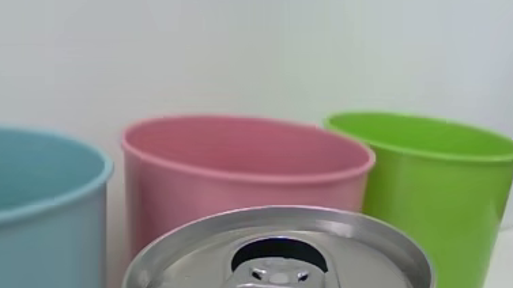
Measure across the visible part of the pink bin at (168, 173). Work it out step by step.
Real size ≈ 15.9 cm
Opposite edges: (126, 189), (360, 143)
Apparent size = √((360 - 126)² + (189 - 143)²) = 238 px
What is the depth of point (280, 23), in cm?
49.1
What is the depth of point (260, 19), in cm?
47.9
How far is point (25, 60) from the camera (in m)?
0.383
